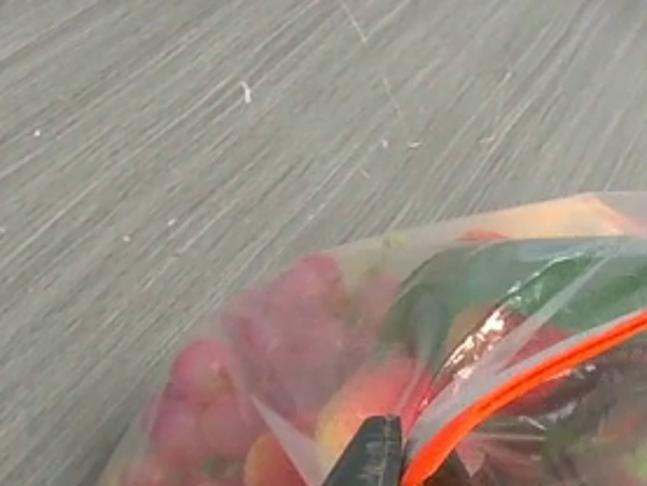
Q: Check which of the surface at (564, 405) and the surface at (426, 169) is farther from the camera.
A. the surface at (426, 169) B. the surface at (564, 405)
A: A
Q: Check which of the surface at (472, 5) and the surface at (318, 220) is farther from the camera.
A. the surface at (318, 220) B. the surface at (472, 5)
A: B
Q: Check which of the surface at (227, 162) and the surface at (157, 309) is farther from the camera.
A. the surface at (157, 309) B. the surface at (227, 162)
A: B
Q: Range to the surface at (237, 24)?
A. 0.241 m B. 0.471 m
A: B
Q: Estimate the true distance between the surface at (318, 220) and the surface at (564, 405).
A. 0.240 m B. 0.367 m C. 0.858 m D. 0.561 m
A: A
